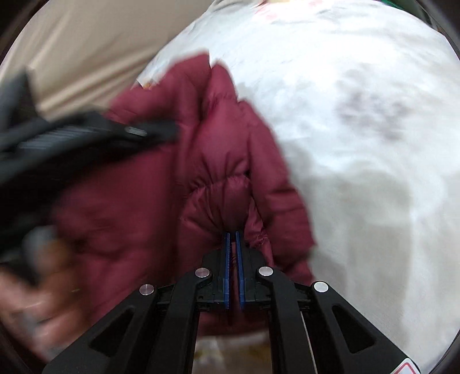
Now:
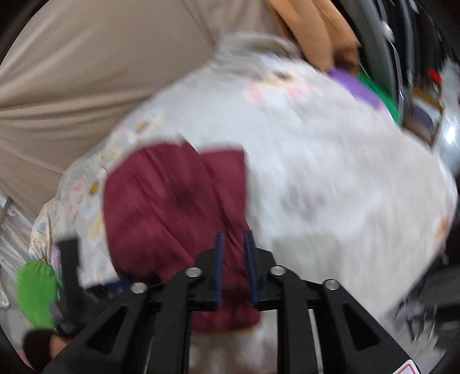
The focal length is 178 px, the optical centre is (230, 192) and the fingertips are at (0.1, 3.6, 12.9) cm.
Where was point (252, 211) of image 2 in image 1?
[296, 138]
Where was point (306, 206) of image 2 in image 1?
[382, 115]
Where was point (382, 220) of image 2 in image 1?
out of view
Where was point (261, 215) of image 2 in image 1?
[311, 141]
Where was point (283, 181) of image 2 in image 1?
[335, 86]
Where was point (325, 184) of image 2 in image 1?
[399, 85]
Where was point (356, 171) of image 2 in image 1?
[430, 71]
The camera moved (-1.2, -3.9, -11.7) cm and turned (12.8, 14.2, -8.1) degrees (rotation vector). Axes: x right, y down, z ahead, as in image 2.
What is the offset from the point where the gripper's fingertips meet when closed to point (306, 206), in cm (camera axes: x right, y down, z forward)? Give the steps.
Match in image 1: (382, 115)
Lens distortion: too large to triangulate
Depth: about 24.7 cm
Right of the camera: about 11.1 cm
Down from the camera: about 2.0 cm
From the fingertips = (right, down, depth) - fingertips = (11.1, 2.0, 24.7) - (0.1, 3.6, 12.9) = (11.0, -1.6, 11.8) cm
Between the fingers? no
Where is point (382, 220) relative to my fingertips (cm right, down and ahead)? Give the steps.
Match in image 1: out of view, so can't triangulate
Depth: about 18.0 cm
Right of the camera: about 21.3 cm
Down from the camera: about 3.9 cm
From the fingertips = (right, down, depth) - fingertips = (21.3, 3.9, 18.0) - (0.1, 3.6, 12.9) = (21.2, 0.3, 5.1) cm
Between the fingers? no
